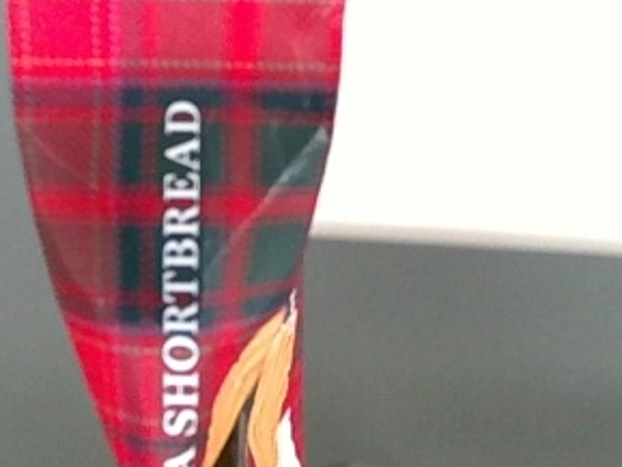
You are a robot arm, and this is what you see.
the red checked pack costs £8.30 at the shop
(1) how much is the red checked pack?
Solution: £8.30
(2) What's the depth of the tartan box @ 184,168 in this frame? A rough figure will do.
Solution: Approximately 9 cm.
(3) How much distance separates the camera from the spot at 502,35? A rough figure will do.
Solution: I'd say 50 cm.
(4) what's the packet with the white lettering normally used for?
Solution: holding and protecting food
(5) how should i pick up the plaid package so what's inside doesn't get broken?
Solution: grip it gently, don't squeeze
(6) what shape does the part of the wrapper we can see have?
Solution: it's wide at the top and narrows towards the bottom.
